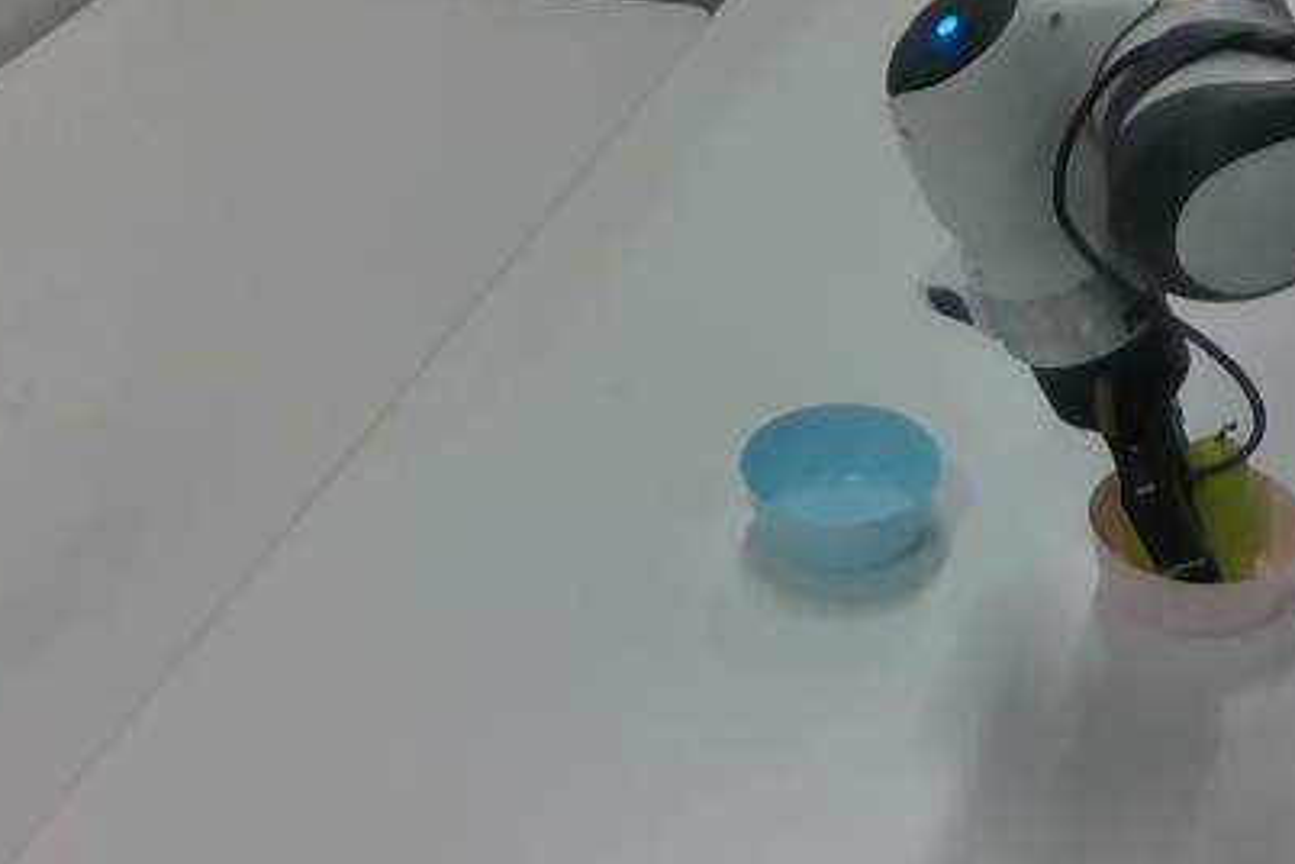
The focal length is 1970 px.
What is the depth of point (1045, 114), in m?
0.855
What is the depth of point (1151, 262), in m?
0.812
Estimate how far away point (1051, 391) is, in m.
0.976
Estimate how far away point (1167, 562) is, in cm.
99.3
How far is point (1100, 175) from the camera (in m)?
0.890
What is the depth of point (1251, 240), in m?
0.783
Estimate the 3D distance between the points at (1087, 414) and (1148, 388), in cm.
3.2
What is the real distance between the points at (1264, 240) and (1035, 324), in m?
0.158
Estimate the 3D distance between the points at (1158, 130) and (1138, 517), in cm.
24.3
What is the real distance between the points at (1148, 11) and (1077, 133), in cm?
6.0
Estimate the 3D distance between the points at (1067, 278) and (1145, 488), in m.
0.125
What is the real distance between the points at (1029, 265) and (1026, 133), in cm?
7.2
